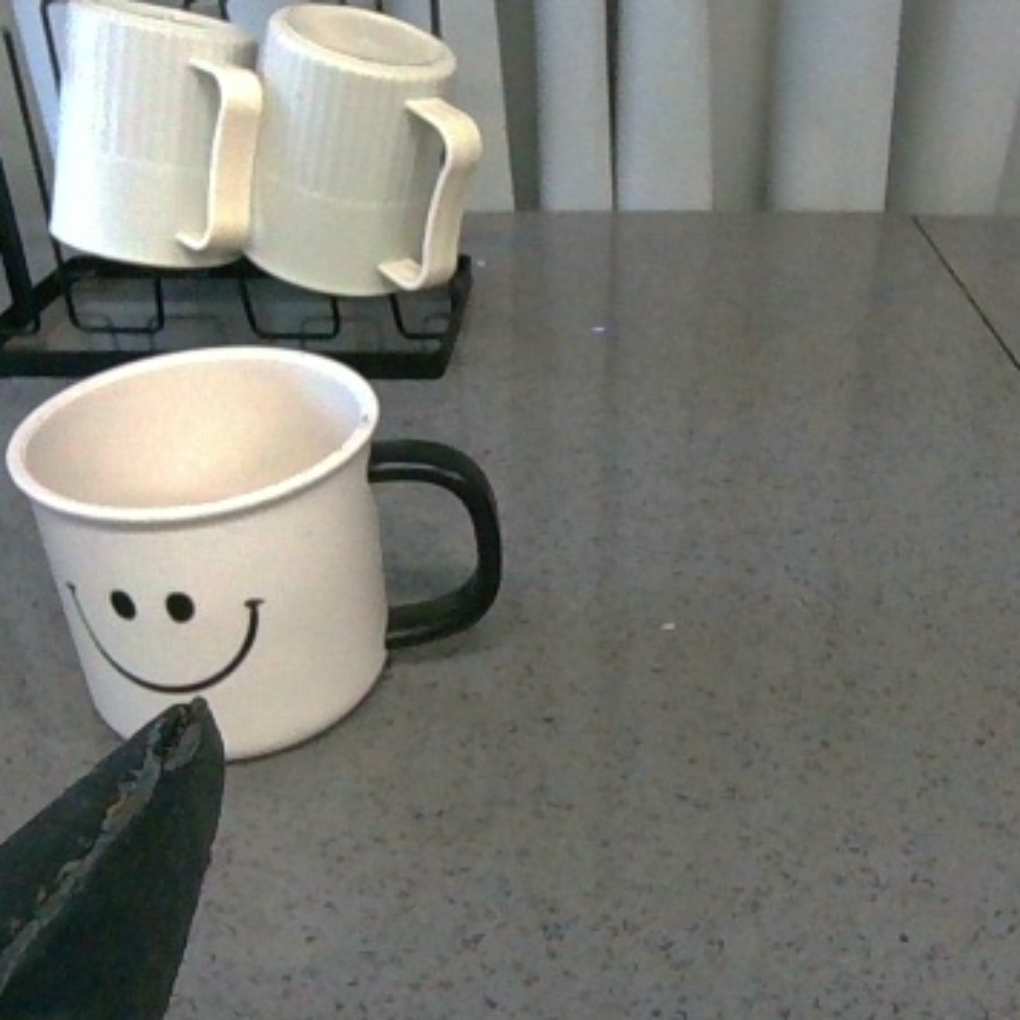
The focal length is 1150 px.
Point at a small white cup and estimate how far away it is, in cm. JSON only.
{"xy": [162, 93], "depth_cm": 45.7}
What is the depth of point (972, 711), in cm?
33.2
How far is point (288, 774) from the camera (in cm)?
31.4
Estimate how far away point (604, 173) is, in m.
0.75
